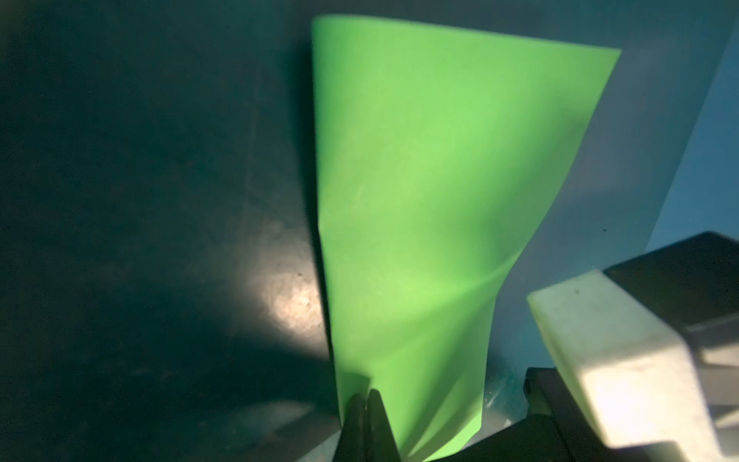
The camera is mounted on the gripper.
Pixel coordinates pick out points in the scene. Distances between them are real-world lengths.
* **est. distance pixel (625, 332) to pixel (507, 49):** 76 mm.
* **distance camera to pixel (203, 299):** 56 mm.
* **pixel (617, 153) depth:** 193 mm.
* **real distance pixel (206, 419) to pixel (622, 15):** 234 mm.
* **Euclidean pixel (203, 299)–pixel (617, 153):** 271 mm.
* **depth at pixel (622, 15):** 131 mm.
* **distance from camera to pixel (206, 419):** 64 mm.
* **camera depth of pixel (625, 332):** 63 mm.
